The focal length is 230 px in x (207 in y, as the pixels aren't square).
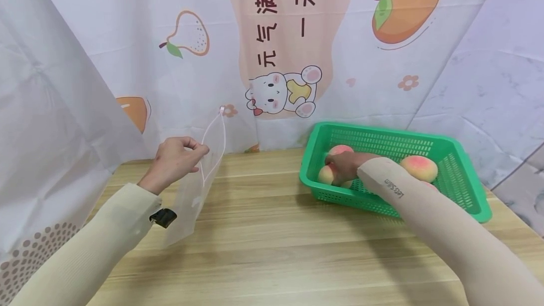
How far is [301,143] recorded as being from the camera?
0.726 meters

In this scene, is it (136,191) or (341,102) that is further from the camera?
(341,102)

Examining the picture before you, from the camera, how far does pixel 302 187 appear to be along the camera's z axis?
2.038ft

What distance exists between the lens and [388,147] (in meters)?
0.666

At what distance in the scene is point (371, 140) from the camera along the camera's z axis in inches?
26.47

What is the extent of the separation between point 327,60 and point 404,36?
171mm

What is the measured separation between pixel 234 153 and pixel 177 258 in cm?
35.4

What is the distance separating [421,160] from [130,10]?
70.7 cm

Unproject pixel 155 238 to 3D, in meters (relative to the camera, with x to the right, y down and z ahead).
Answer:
(-0.262, 0.213, 0.516)

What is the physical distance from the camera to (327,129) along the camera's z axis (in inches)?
26.27

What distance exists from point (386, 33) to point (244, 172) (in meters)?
0.505

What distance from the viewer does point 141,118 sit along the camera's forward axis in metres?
0.550

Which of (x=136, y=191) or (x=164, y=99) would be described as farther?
(x=164, y=99)

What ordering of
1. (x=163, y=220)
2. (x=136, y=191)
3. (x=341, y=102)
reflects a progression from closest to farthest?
(x=136, y=191) → (x=163, y=220) → (x=341, y=102)

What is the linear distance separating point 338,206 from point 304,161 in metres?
0.150

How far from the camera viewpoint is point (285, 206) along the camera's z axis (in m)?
0.582

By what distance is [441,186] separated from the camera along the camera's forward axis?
56.9 cm

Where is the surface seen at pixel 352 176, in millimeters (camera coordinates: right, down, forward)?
(163, 54, 482)

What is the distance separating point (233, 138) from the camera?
68.2 cm

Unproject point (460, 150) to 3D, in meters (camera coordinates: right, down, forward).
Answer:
(0.433, -0.007, 0.560)

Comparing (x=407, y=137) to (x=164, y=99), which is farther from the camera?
(x=407, y=137)

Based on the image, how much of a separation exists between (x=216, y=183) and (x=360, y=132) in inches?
17.28

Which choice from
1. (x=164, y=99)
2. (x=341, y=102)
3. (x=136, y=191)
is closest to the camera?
(x=136, y=191)
